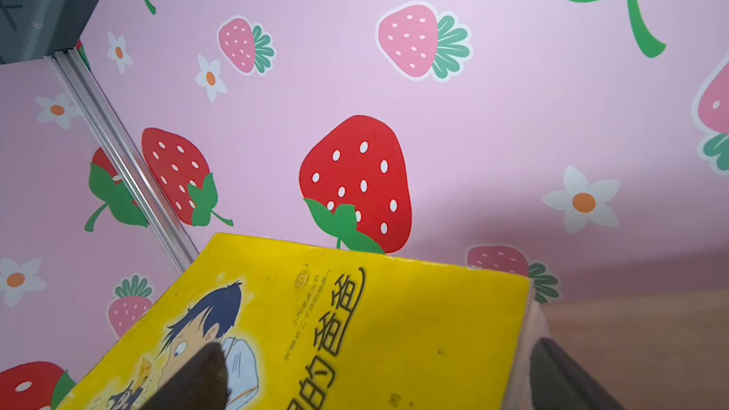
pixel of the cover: (372, 373)
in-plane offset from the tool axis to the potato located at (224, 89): not in this picture
